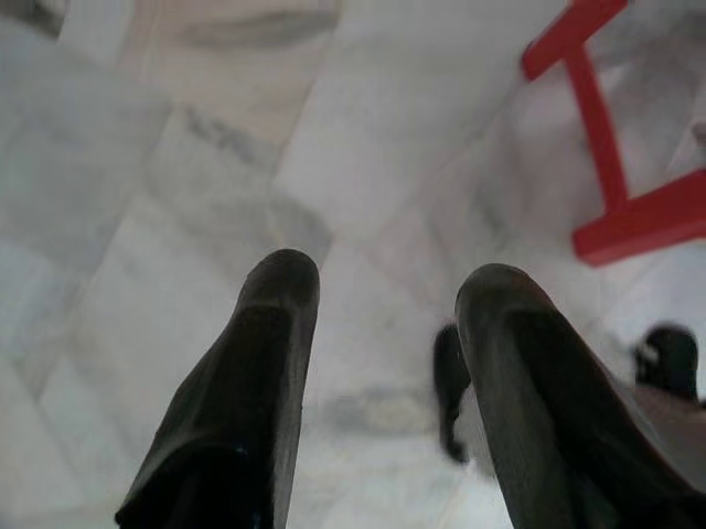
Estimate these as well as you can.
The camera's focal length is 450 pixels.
If you measured straight from pixel (118, 194) to pixel (65, 449) with a ruler, what would you get (mm)? Return JSON.
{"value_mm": 415}

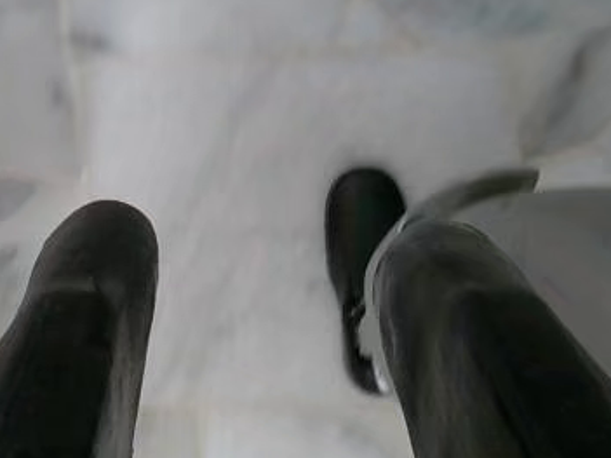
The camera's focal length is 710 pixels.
If you measured straight from pixel (13, 195) to pixel (303, 77) with a ruler, what would you get (mm)? Return JSON.
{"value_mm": 285}

